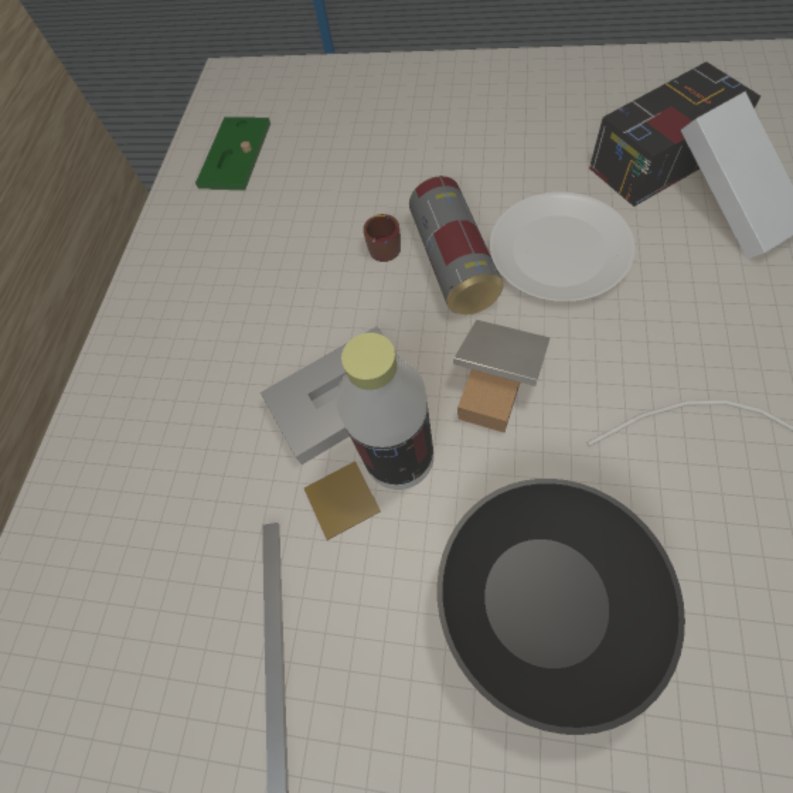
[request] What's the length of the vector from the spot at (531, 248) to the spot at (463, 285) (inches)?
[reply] Approximately 4.4 inches
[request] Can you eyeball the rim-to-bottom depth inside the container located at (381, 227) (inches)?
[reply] Approximately 1.1 inches
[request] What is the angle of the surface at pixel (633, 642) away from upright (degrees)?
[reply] Approximately 34°
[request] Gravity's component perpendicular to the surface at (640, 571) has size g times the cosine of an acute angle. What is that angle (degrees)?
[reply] Approximately 58°
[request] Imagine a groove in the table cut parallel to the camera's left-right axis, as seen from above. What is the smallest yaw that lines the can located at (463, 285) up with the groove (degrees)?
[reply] Approximately 75°
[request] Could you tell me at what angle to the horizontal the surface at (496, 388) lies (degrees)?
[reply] Approximately 0°
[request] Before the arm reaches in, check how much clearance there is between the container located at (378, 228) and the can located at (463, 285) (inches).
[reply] Approximately 0.6 inches
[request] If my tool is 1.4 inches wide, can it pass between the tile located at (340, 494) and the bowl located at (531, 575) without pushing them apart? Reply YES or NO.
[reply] YES
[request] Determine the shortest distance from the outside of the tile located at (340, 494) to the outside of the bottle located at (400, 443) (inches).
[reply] Approximately 0.2 inches
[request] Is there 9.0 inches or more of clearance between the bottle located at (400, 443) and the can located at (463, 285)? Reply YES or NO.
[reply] NO
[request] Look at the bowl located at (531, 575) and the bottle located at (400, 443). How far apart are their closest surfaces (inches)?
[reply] Approximately 2.0 inches
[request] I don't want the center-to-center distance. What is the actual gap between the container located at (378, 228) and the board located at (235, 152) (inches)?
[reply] Approximately 6.8 inches
